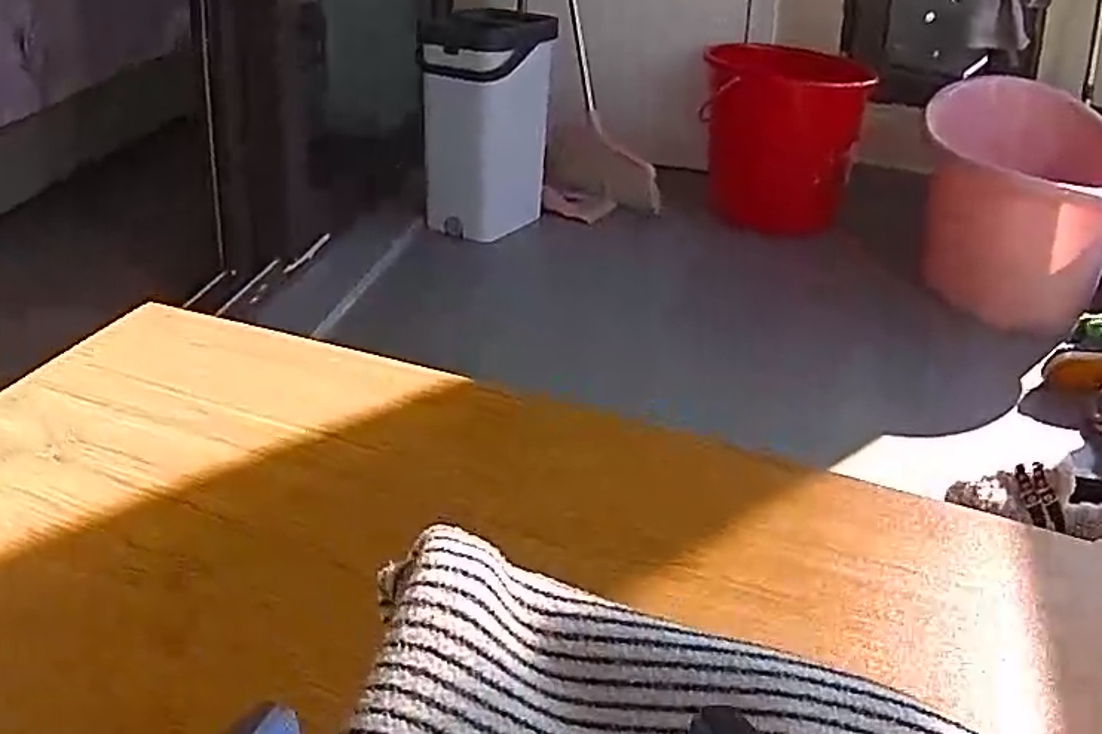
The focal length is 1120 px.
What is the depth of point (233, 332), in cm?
50.1
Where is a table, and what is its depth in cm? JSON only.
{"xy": [178, 532], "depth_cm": 37.3}
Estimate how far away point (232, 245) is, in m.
1.663
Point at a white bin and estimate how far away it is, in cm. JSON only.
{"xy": [486, 124], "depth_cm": 184.2}
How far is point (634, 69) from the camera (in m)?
2.198
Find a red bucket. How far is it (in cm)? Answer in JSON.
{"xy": [780, 131], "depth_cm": 193.4}
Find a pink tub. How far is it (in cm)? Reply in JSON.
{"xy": [1032, 220], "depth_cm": 163.6}
